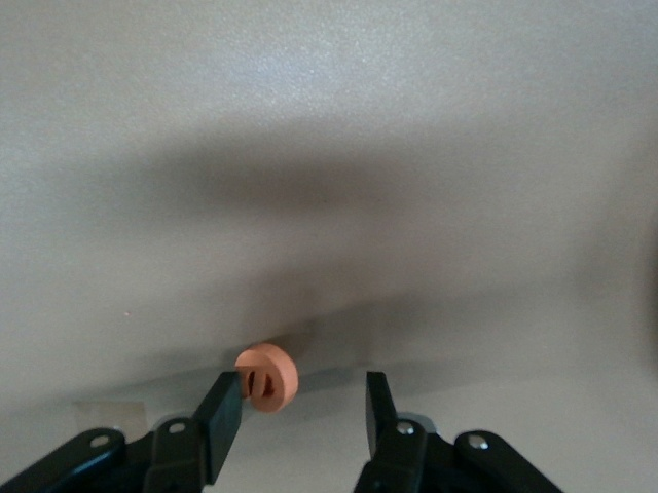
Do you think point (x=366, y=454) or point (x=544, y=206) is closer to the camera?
point (x=544, y=206)
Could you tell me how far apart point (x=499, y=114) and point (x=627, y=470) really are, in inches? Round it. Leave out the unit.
7
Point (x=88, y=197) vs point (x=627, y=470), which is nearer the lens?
point (x=88, y=197)
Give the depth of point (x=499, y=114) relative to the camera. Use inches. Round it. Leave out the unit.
5
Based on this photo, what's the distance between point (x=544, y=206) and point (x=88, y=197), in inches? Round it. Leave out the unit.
6
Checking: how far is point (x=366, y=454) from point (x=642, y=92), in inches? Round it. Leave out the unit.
7
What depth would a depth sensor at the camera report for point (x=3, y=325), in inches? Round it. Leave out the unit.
6
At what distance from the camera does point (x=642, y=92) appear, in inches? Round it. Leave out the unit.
5
